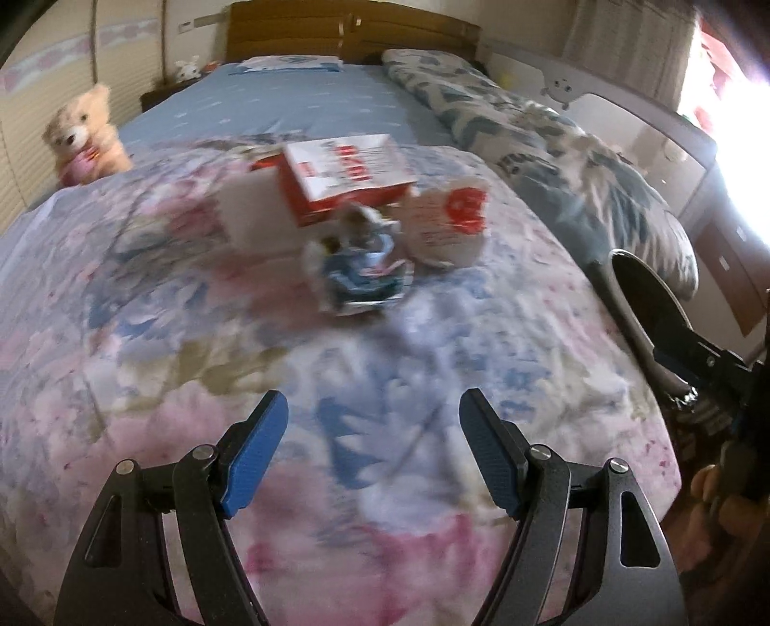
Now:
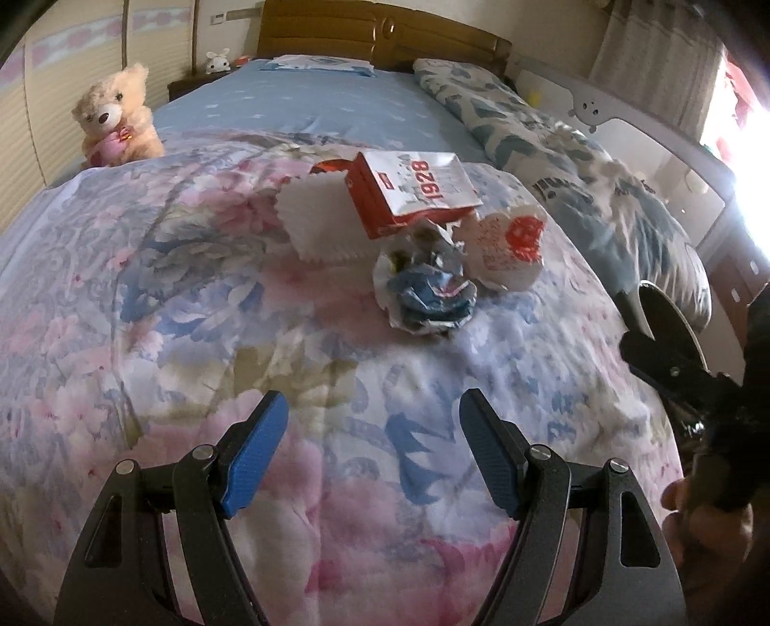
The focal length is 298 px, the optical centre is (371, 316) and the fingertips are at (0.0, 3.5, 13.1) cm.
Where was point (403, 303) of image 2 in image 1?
[331, 286]
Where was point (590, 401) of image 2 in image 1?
[553, 377]
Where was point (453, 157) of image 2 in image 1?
[387, 138]
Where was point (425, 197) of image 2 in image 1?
[351, 180]
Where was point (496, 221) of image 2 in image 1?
[432, 196]
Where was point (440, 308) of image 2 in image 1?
[370, 288]
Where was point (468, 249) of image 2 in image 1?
[405, 228]
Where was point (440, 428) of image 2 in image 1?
[373, 410]
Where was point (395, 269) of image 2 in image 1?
[325, 254]
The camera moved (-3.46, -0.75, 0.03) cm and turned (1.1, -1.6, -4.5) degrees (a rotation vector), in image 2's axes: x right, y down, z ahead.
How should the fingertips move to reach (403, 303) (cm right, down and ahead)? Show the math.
Match in image 1: (331, 286)
Lens distortion: small
With the camera's turn undone = (331, 286) rotated by (-1.1, 1.6, 4.5) degrees = (342, 289)
Disparity in x = 342 - 403 = -61 px
Pixels from centre = 342 - 371 = -29 px
Depth = (focal length · move right - pixels from centre · move ahead) / disparity = (298 · (-3.46) - (-29) · 0.03) / (-61) = (-1031.08 - (-0.87)) / (-61) = -1030.21 / (-61) = 16.9 cm
Right of the camera = (x - centre x) · depth / focal length = (403 - 371) · 16.9 / 298 = 1.8 cm
Down from the camera = (y - centre y) · depth / focal length = (303 - 316) · 16.9 / 298 = -0.7 cm
Offset = (right, down, depth) - fingertips = (1.8, -0.7, 16.9) - (0.0, 3.5, 13.1) = (1.8, -4.2, 3.8) cm
If I closed now, would that point be between the fingertips? no
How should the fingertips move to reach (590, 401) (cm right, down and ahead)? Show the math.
Match in image 1: (553, 377)
Lens distortion: too large to triangulate
Depth by eye ≈ 16.4 cm
Right of the camera ≈ 15.7 cm
Down from the camera ≈ 6.1 cm
Offset = (right, down, depth) - fingertips = (15.7, 6.1, 16.4) - (0.0, 3.5, 13.1) = (15.7, 2.6, 3.3) cm
If I closed now, would that point be between the fingertips? no
